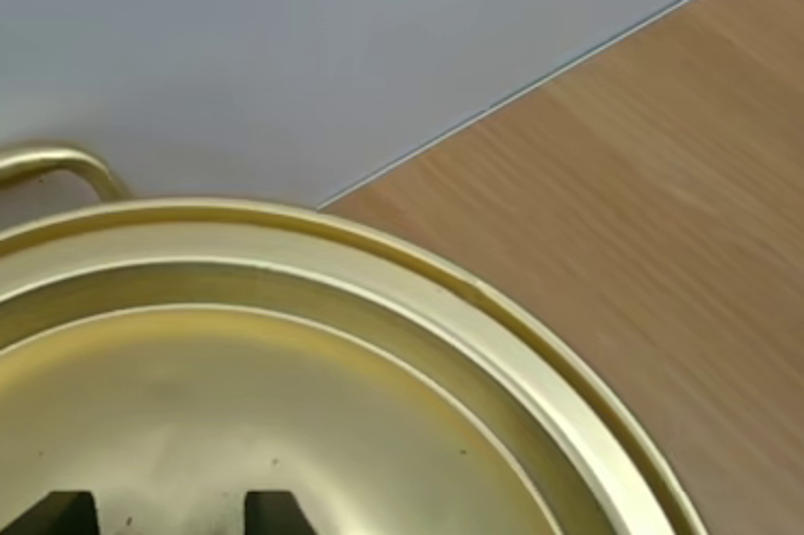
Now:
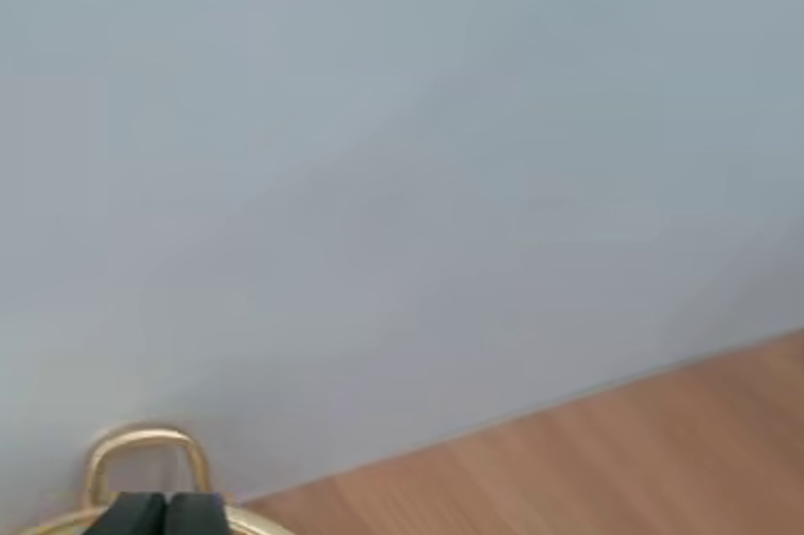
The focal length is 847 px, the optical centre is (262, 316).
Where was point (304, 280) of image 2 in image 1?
out of view
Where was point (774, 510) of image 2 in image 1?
out of view
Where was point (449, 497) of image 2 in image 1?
[562, 171]
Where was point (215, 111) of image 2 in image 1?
out of view
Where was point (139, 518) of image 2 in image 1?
on the gripper
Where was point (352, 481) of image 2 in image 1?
[403, 183]
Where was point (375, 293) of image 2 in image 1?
out of view
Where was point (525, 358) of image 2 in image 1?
out of view
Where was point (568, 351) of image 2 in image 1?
out of view
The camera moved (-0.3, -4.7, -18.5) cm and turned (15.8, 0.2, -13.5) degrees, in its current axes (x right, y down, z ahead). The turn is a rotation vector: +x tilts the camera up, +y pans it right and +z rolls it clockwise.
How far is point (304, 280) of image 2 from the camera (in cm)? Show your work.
Same point in image 1: out of view, so can't triangulate
Estimated depth: about 35.6 cm
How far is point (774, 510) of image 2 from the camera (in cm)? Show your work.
Same point in image 1: out of view, so can't triangulate
Estimated depth: about 51.0 cm
